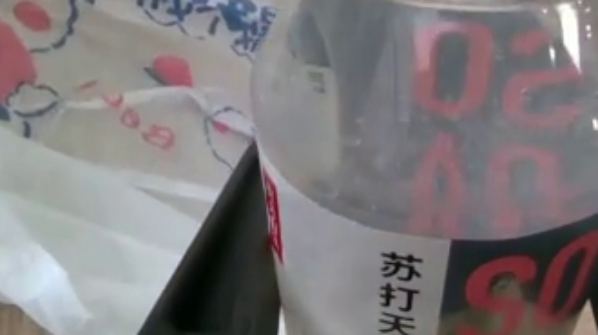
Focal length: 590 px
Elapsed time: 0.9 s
Q1. what depth is the bottle near [455, 127] at
Report lengths in cm. Format: JSON
A1. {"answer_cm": 7.1}

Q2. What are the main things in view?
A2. Clear labelled bottle, patterned white sheet or bag, dark angled object

Q3. Compare point [131, 254] with point [508, 114]: which one is closer to the camera? Format: JSON
A3. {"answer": "point [508, 114]"}

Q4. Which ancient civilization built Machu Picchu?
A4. Machu Picchu was built by the Inca civilization.

Q5. Distance between the bottle near [455, 127] and point [279, 196] please
Report lengths in cm. Format: JSON
A5. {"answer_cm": 2.8}

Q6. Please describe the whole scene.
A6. A clear bottle with a white and black label fills the right side, close to the camera. To the left is a crinkled whitish sheet or bag with red and blue markings, and a dark angled object sits between them.

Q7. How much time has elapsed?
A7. The elapsed time is 0.9 seconds.

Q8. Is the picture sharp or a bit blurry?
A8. A bit blurry

Q9. If I'm looking through this camera, how far away is point [279, 196] (cm)? Format: JSON
A9. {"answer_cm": 8.7}

